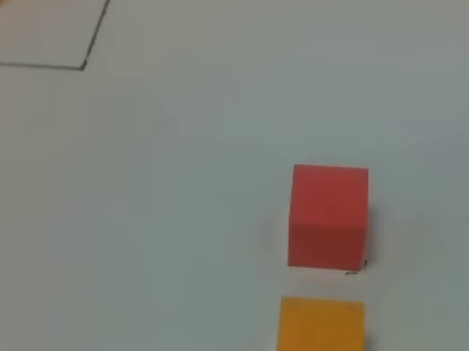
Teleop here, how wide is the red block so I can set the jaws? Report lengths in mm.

About 40 millimeters

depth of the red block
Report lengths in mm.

About 413 millimeters

